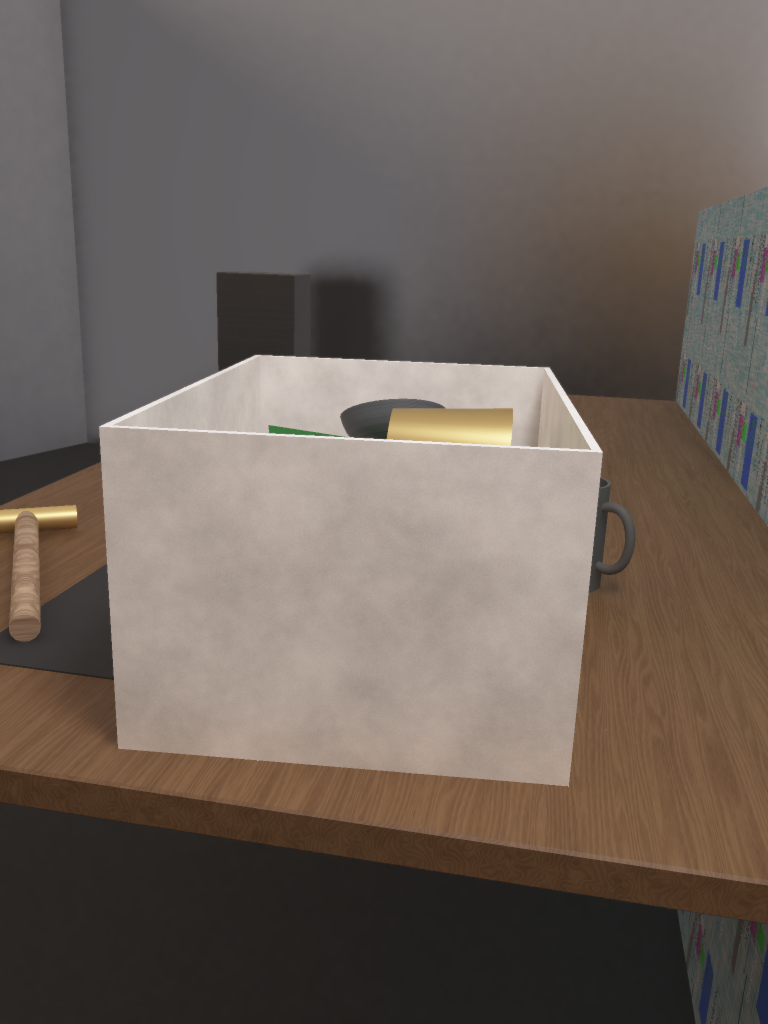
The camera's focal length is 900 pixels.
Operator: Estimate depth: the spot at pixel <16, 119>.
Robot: 4.33 m.
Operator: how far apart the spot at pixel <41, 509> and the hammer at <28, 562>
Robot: Close to 0.18 m.
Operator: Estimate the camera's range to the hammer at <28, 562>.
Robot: Around 0.87 m.
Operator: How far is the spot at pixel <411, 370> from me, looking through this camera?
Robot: The spot at pixel <411, 370> sits about 0.91 m away.
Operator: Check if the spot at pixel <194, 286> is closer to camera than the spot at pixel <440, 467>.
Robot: No.
